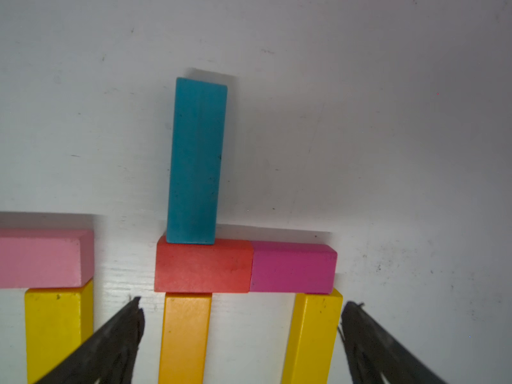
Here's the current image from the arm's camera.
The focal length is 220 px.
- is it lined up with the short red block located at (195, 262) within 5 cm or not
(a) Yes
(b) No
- a
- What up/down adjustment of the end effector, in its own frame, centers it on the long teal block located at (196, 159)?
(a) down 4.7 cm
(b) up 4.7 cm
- b
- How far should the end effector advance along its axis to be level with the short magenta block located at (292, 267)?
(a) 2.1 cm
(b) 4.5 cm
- b
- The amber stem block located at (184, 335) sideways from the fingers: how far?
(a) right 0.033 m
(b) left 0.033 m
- b
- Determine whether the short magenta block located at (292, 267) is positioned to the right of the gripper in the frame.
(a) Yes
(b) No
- a
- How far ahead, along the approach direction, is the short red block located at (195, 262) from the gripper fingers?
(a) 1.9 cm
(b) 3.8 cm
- b
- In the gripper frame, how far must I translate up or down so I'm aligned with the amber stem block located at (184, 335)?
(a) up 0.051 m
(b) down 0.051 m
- b
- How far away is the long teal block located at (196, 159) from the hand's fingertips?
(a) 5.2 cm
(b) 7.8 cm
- b
